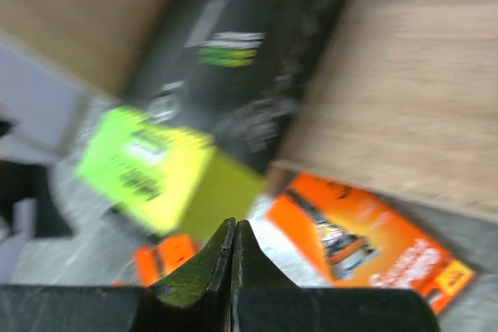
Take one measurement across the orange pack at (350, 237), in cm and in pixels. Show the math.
Actual size: about 20.0 cm
Edge pixels: (286, 189), (443, 307)
Size in the image = sqrt((443 - 286)^2 + (307 - 189)^2) = 196 px
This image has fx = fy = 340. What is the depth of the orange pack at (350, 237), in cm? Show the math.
Depth = focal length * actual size / size in the image = 340 * 20.0 / 196 = 34.7 cm
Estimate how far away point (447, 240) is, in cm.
33.1
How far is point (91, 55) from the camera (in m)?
0.222
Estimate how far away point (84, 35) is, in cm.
21.4
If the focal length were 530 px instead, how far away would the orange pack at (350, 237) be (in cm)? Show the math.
Depth = focal length * actual size / size in the image = 530 * 20.0 / 196 = 54.1 cm
